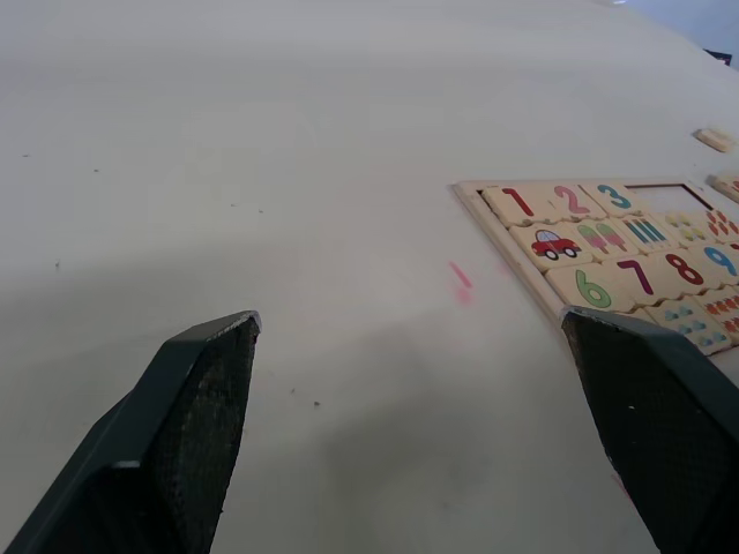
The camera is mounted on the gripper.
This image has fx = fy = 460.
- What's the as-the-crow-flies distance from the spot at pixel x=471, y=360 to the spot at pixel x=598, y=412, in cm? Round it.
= 7
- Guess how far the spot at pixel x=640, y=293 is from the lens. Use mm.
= 208
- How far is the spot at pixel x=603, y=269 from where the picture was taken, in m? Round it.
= 0.21
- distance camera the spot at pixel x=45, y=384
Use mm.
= 115
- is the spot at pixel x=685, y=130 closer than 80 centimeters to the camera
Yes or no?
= yes
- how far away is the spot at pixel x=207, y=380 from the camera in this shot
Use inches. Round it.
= 3
